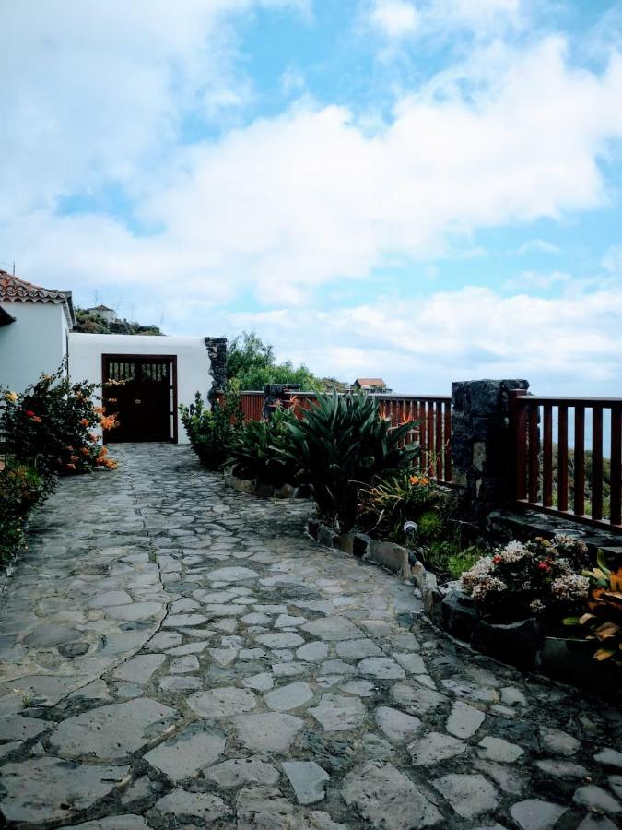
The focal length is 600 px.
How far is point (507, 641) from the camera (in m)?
2.88
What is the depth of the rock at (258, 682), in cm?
265.8
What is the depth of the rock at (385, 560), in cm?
444.1
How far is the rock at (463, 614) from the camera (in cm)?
319.9
